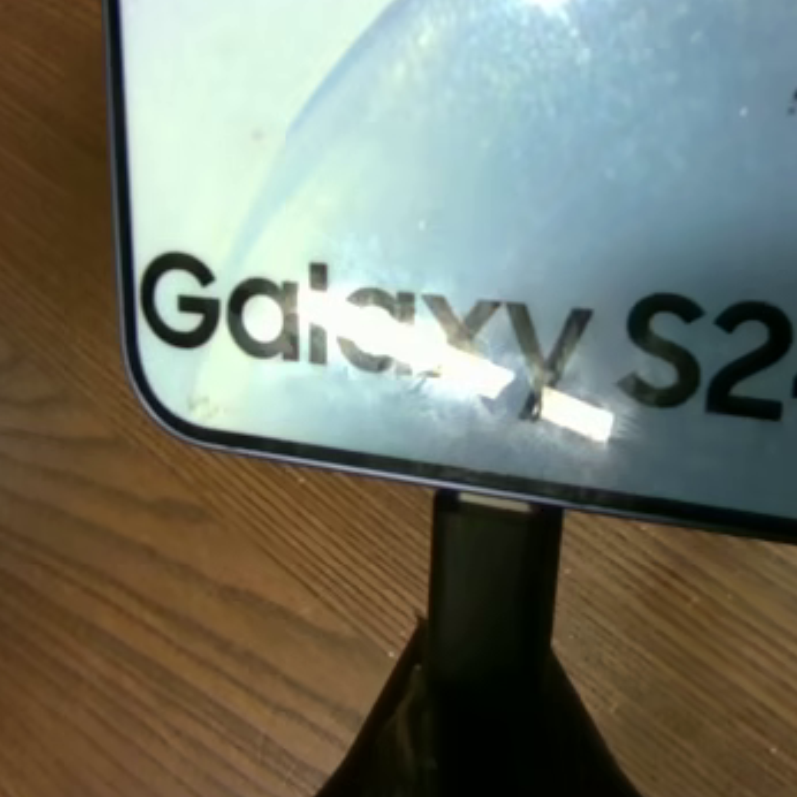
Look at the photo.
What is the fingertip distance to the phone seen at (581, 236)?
0.060 metres.
